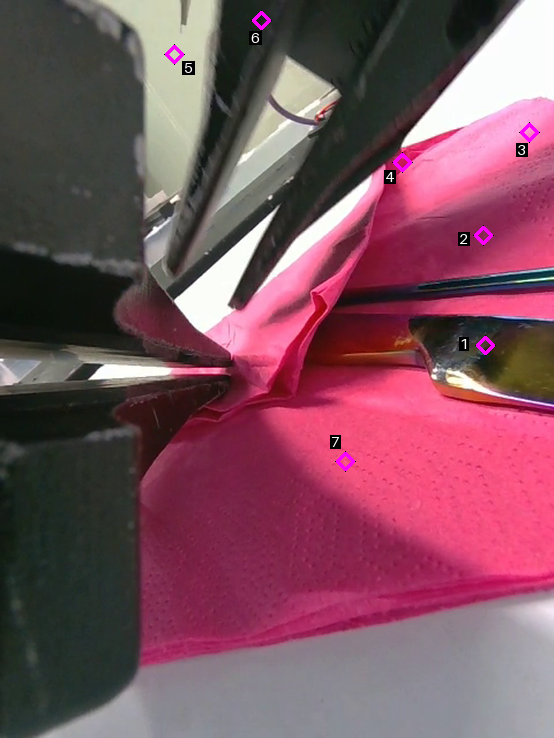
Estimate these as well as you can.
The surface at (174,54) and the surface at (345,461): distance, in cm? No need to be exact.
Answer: 180cm.
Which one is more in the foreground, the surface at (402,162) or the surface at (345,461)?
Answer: The surface at (345,461).
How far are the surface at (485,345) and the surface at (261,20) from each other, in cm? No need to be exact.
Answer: 8cm.
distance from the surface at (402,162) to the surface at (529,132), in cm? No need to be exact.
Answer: 5cm.
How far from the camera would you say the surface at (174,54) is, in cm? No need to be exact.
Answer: 149cm.
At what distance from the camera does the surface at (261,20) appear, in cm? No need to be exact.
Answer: 9cm.
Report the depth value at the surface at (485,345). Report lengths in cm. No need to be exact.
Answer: 8cm.
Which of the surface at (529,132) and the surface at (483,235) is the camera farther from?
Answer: The surface at (529,132).
